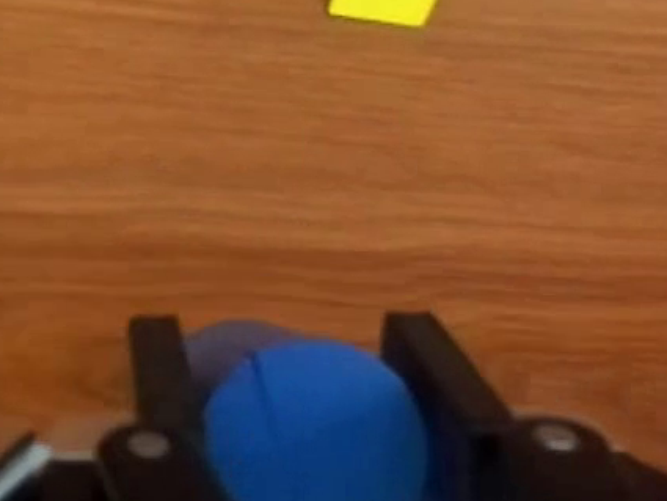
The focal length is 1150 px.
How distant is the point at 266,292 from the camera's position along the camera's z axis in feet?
1.327

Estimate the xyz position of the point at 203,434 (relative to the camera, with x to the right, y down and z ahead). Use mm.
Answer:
(-15, 21, 129)

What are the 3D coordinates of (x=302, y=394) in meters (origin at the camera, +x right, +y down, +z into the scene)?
(-0.004, 0.019, 0.149)

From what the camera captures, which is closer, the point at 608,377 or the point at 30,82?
the point at 30,82

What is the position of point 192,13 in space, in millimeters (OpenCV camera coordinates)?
(-46, -77, 371)

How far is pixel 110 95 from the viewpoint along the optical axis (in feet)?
1.232

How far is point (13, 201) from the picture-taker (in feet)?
1.255

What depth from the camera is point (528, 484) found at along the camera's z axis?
4.83 inches

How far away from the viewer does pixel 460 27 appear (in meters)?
0.384

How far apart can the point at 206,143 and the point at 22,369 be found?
10.6cm

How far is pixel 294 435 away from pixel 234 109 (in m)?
0.249

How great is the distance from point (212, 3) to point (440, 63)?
7.6 cm

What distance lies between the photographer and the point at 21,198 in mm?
383

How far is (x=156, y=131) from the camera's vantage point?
1.252 ft

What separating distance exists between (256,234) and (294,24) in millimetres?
72

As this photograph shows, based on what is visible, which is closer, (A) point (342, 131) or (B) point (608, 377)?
(A) point (342, 131)

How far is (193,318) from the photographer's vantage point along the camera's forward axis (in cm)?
40.4

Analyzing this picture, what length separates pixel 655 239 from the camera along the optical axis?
16.32 inches

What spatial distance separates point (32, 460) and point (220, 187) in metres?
0.279

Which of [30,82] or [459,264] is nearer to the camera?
[30,82]

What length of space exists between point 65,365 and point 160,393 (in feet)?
0.914
